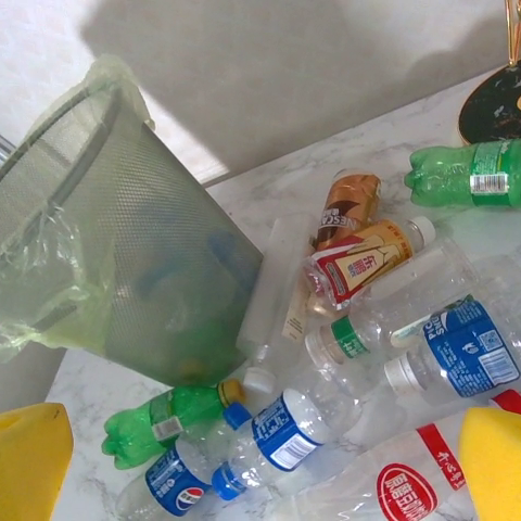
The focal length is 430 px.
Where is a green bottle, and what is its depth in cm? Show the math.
Location: (515, 173)
Endpoints: (503, 141), (503, 205)
Apparent span = 205 - 141 = 64 px
True span: about 5.7 cm
Distance = focal length * true span / apparent span = 430 * 5.7 / 64 = 38.3 cm
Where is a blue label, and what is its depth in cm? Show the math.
Location: (469, 347)
Endpoints: (449, 309), (489, 388)
Apparent span = sqrt((489 - 449)^2 + (388 - 309)^2) = 89 px
True span: about 6.2 cm
Distance = focal length * true span / apparent span = 430 * 6.2 / 89 = 30.0 cm
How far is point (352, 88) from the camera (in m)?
0.60
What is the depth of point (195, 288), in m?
0.42
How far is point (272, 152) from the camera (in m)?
0.72
